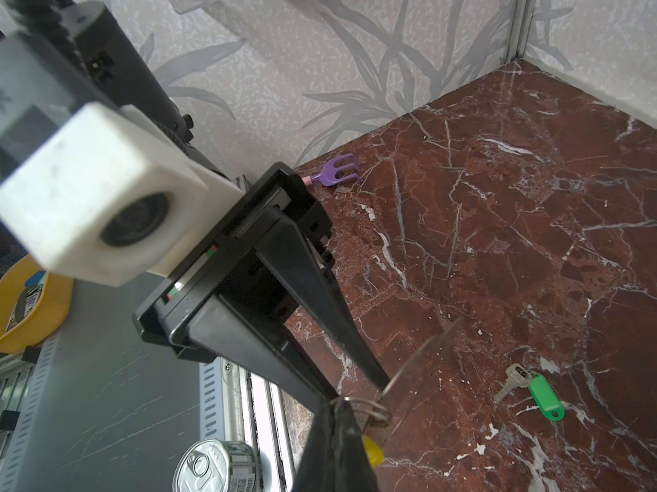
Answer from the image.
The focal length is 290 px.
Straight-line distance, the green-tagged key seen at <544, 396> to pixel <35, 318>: 87.8 centimeters.
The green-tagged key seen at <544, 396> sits 32.7 centimeters from the camera.
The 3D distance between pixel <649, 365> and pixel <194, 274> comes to 47.2 centimeters.
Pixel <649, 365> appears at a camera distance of 31.8 centimeters.
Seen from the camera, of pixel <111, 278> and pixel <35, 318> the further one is pixel <35, 318>.
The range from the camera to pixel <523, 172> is 50.0 centimeters.
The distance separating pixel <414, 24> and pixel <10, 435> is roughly 108.3 centimeters.
